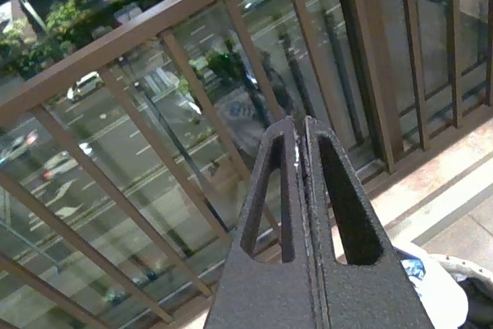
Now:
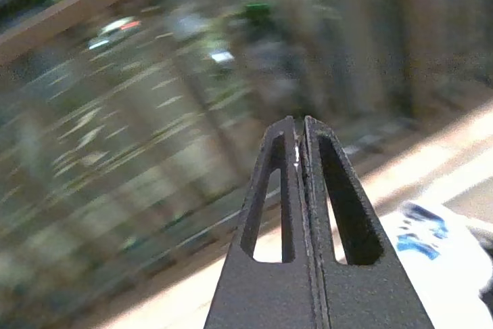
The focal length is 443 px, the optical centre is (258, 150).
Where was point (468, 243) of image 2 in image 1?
[443, 279]
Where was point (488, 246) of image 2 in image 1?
[463, 281]
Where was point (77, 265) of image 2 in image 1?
[56, 325]
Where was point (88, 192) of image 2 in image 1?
[62, 248]
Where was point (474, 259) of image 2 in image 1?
[451, 293]
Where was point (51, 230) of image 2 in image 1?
[23, 289]
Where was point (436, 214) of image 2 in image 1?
[411, 253]
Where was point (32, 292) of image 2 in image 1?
out of view
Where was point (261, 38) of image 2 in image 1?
[234, 89]
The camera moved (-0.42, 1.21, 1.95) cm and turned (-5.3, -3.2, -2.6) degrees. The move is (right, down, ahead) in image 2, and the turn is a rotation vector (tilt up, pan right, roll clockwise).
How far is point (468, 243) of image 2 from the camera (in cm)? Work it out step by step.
Same point in image 1: (443, 279)
Lens distortion: small
With the camera's turn undone = (443, 279) rotated by (5.3, 3.2, 2.6) degrees = (463, 247)
Parallax in x = 463 - 468 = -5 px, too small to triangulate
Estimated depth ≈ 97.9 cm
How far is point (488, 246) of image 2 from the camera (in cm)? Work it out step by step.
Same point in image 1: (463, 281)
Lens distortion: small
With the camera's turn undone = (463, 281) rotated by (5.3, 3.2, 2.6) degrees = (483, 250)
Parallax in x = 483 - 488 = -5 px, too small to triangulate
Estimated depth ≈ 100.5 cm
